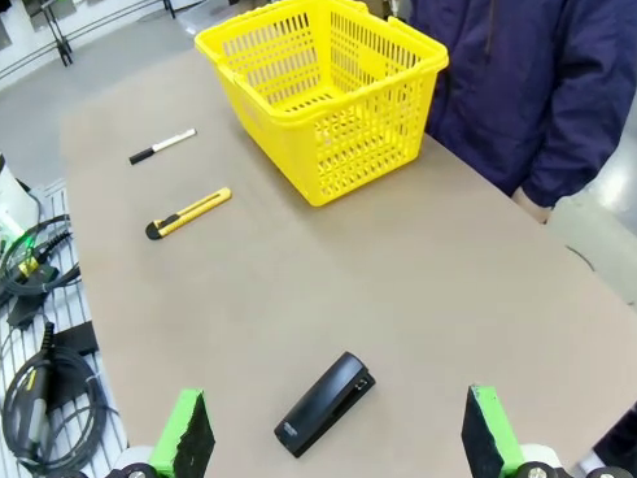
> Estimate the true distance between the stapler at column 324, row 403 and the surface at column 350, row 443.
approximately 0.058 metres
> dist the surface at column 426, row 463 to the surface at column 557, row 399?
approximately 0.159 metres
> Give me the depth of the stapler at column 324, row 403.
approximately 0.441 metres
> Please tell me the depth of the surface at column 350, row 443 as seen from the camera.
approximately 0.452 metres
